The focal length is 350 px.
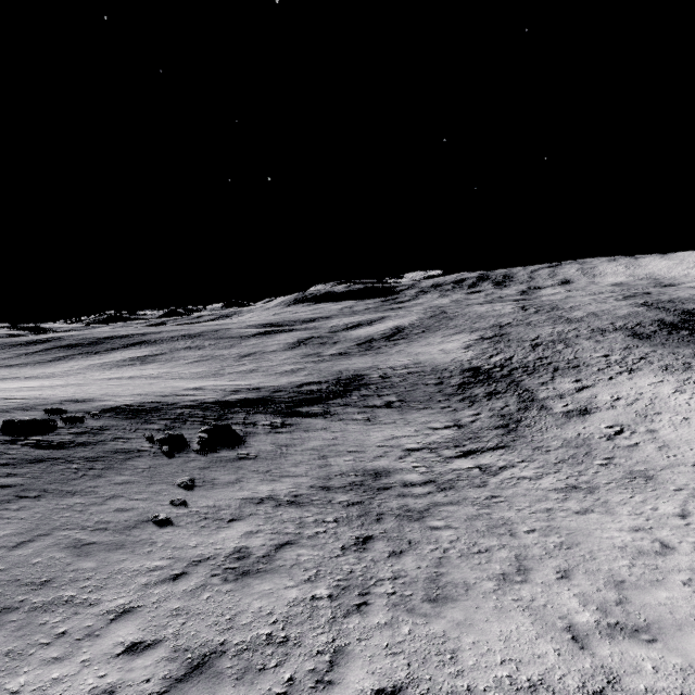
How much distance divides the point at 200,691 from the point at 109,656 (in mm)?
1782

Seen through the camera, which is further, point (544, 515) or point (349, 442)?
point (349, 442)

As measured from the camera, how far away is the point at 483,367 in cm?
3862

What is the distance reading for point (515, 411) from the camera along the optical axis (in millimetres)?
26172

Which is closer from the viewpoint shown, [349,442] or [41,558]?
[41,558]

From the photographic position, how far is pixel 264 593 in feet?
24.7

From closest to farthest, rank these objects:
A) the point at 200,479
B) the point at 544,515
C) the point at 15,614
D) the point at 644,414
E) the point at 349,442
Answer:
the point at 15,614
the point at 544,515
the point at 200,479
the point at 349,442
the point at 644,414

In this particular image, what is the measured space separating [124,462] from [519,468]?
17.8m

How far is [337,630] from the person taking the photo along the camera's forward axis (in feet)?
21.5

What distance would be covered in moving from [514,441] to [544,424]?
4.18m

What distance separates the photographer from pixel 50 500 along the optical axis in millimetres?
10758

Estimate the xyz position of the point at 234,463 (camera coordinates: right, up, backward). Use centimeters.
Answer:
(-515, -525, -1577)

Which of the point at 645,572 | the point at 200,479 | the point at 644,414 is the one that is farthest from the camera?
the point at 644,414

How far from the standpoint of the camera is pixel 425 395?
30734 mm

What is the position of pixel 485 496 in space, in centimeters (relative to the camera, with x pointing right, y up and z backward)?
(552, -596, -1386)

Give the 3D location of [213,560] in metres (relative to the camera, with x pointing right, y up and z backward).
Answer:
(-3.31, -5.27, -8.58)

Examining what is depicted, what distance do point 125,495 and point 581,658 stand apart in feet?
42.0

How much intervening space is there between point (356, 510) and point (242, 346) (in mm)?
59641

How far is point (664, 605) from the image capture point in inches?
298

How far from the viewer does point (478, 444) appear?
66.6 ft

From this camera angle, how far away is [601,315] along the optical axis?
57.9 metres

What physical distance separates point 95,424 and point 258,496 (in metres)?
12.2
